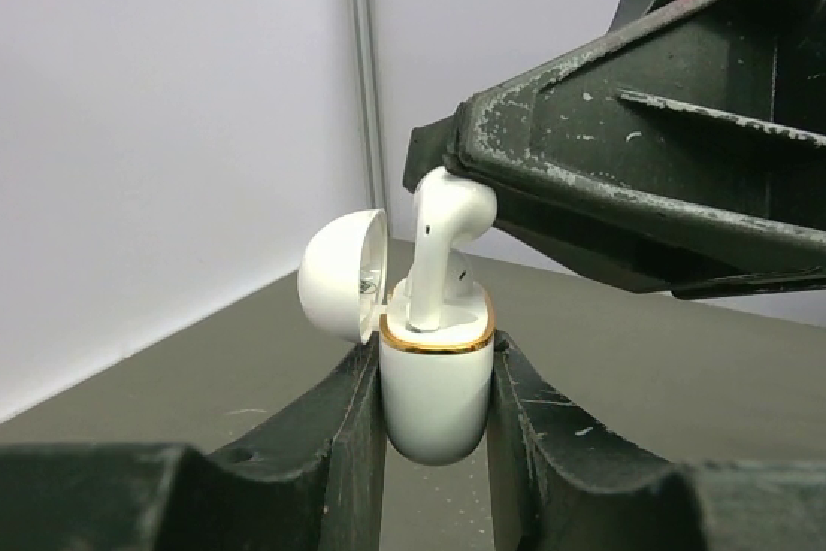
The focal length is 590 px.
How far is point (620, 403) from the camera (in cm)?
55.6
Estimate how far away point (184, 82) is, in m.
0.69
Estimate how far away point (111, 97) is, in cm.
62.8
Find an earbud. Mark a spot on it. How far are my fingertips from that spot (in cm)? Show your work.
Where the fingertips would meet: pixel (437, 346), depth ~ 14.9 cm
Earbud: pixel (457, 209), depth ~ 10.3 cm
Forward = object depth - fingertip depth = 10.3 - 14.9 = -4.6 cm
Right of the fingertips ~ 0.3 cm
Down from the fingertips ~ -3.0 cm
Total distance = sqrt(forward**2 + right**2 + down**2) = sqrt((-4.6)**2 + 0.3**2 + (-3.0)**2) = 5.5 cm
